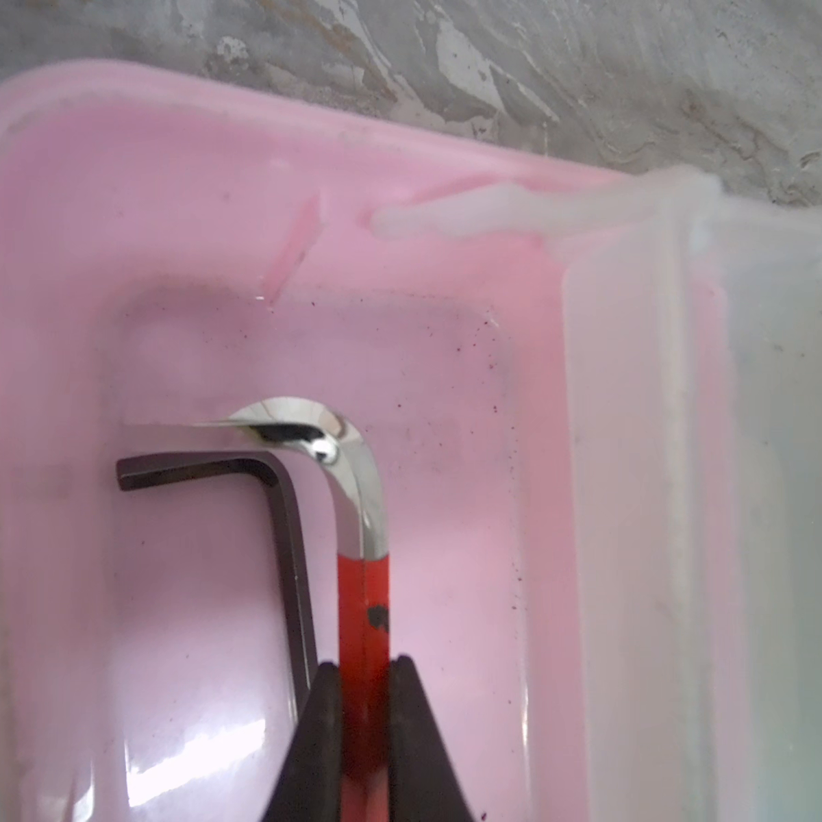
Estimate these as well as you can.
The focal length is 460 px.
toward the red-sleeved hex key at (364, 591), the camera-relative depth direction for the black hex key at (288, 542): closer
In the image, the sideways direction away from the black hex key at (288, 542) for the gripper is right.
